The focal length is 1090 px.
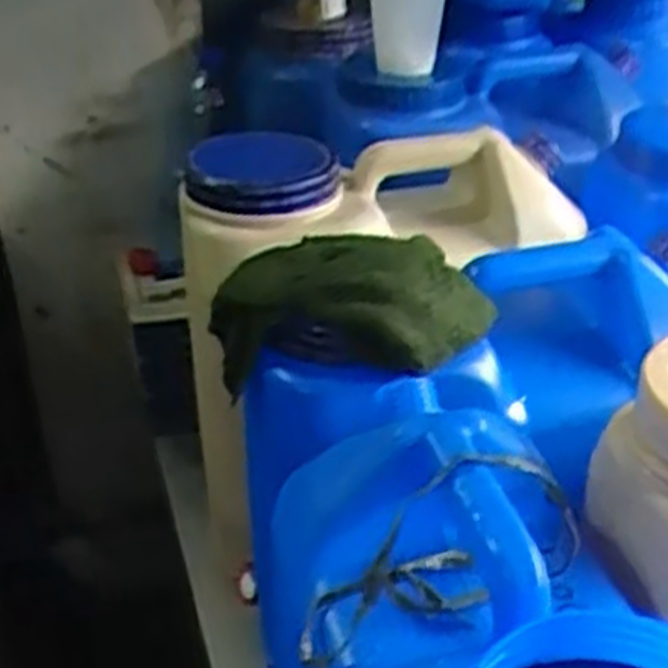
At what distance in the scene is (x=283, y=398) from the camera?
2.212 ft

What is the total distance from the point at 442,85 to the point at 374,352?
487mm

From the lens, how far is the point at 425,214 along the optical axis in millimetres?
903

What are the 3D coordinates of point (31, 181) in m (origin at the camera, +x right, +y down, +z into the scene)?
(-0.337, -0.169, 1.262)

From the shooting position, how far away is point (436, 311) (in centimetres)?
63.5

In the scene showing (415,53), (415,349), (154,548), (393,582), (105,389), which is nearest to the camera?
(393,582)

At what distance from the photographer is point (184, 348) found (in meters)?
1.204

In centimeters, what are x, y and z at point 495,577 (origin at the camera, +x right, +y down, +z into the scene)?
(7.3, 11.0, 48.2)

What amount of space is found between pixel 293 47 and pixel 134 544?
2.199ft

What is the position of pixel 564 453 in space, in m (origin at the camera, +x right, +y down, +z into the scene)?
(0.148, 0.077, 0.691)

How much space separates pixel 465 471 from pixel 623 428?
0.129 m

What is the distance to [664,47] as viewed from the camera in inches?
50.18

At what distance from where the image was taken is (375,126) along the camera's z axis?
1.031 m

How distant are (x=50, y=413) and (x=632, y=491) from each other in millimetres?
905

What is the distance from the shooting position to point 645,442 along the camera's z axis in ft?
1.889

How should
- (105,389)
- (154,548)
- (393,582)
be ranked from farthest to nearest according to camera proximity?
(154,548) > (105,389) > (393,582)

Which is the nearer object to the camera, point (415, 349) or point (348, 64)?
point (415, 349)

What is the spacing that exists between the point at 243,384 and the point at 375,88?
0.433 meters

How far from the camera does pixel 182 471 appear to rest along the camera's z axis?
1.230 meters

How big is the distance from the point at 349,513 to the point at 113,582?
99.5 cm

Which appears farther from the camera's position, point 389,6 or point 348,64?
point 348,64

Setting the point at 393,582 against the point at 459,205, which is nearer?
the point at 393,582

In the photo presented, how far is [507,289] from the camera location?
715mm
